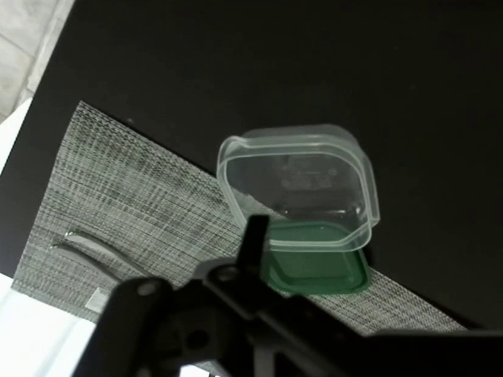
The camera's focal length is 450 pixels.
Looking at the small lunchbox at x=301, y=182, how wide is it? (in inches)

~4.2in

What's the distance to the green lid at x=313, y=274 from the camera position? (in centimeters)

~36.6cm

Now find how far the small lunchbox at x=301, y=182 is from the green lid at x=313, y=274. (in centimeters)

~10.5cm

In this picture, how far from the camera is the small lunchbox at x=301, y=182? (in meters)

~0.292m

